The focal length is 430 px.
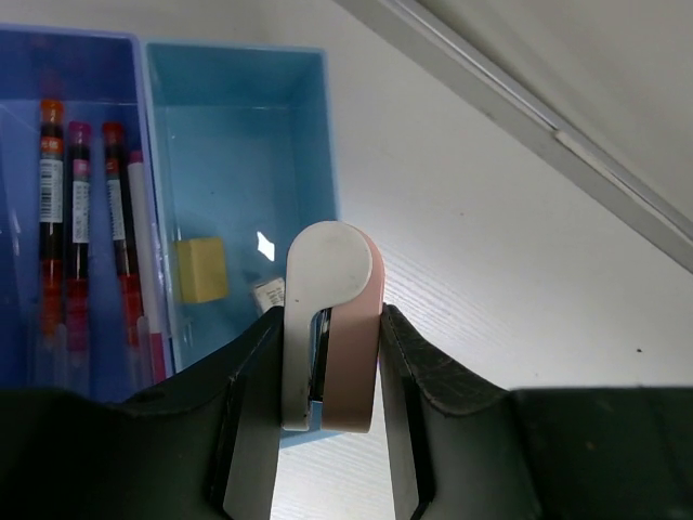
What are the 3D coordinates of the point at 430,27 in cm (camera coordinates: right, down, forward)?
(5.6, -16.6, 29.2)

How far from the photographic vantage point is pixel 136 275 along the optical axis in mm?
212

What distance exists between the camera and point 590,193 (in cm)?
33.4

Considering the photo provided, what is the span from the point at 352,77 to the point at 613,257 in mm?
250

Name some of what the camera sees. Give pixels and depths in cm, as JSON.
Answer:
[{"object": "light blue box", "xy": [239, 130], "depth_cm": 23.6}, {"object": "raised rail", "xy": [520, 120], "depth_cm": 31.3}, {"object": "yellow eraser", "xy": [203, 270], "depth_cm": 21.0}, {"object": "purple-blue box", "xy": [22, 130], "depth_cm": 20.0}]

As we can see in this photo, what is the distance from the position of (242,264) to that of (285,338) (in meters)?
0.122

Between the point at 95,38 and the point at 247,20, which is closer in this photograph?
the point at 95,38

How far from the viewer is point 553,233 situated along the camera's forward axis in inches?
12.53

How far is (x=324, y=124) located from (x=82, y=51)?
0.097 meters

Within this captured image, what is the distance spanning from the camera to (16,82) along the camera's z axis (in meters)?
0.183

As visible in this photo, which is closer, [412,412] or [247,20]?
[412,412]

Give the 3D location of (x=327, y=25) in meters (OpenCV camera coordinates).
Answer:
(-0.014, -0.149, 0.260)

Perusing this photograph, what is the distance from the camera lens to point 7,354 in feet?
0.614

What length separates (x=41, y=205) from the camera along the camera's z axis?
0.646ft

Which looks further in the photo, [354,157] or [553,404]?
[354,157]

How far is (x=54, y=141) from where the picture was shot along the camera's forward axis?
0.197m

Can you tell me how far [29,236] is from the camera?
201 mm

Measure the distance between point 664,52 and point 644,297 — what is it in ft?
0.643
